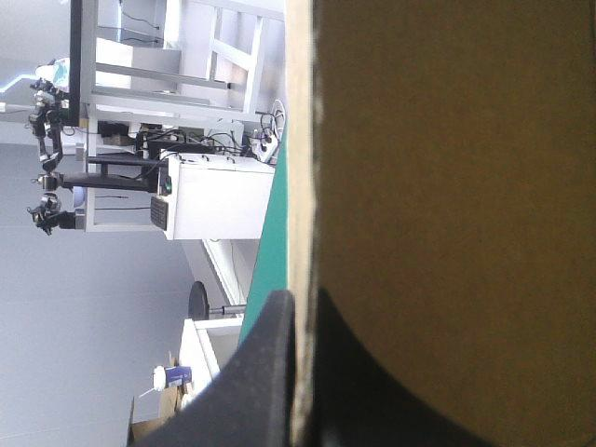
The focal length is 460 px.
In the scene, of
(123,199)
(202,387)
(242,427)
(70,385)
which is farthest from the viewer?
(123,199)

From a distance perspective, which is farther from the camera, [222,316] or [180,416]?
[222,316]

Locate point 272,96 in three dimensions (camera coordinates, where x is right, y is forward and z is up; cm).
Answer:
(-12.6, 263.7, 59.9)

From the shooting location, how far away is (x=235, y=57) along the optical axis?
2892 millimetres

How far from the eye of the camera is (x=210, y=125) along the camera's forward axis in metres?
2.880

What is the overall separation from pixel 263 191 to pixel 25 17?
2652 mm

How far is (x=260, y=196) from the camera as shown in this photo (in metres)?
2.468

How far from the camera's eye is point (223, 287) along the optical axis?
10.203 ft

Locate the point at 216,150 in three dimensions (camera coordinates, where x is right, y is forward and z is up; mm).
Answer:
(-477, 2822, 310)

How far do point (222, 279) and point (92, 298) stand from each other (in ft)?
2.676

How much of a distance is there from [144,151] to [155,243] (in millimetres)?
1020

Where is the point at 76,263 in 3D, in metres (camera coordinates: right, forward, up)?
(-1.467, 3.133, -0.421)

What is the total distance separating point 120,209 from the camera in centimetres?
304.2

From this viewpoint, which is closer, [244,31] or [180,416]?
[180,416]

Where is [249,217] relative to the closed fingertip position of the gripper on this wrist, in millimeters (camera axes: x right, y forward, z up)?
(-245, 2356, -59)

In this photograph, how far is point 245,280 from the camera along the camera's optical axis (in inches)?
114.53

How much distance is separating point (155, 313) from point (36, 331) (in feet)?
2.165

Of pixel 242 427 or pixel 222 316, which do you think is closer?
pixel 242 427

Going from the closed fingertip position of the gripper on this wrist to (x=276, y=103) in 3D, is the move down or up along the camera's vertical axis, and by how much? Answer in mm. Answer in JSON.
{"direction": "up", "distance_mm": 578}

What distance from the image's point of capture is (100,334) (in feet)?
8.771

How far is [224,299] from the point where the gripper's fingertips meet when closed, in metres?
3.030

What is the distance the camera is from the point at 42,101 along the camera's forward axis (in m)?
2.344

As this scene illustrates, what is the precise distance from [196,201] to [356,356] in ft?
7.549

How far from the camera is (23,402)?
221.6cm

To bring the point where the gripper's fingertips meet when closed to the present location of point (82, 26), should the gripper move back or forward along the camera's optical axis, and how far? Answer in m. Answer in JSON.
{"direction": "forward", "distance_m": 1.907}

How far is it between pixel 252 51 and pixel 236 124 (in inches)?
19.52

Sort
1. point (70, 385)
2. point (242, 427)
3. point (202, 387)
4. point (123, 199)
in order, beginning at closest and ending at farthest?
point (242, 427), point (202, 387), point (70, 385), point (123, 199)
